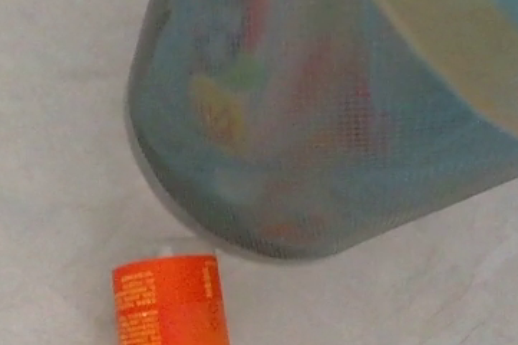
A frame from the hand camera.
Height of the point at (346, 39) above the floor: 20.4 cm
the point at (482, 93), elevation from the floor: 23.6 cm
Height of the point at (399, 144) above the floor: 17.6 cm
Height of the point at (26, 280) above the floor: 0.0 cm
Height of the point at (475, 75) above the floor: 24.0 cm
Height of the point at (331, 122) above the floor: 16.6 cm
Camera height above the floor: 32.9 cm
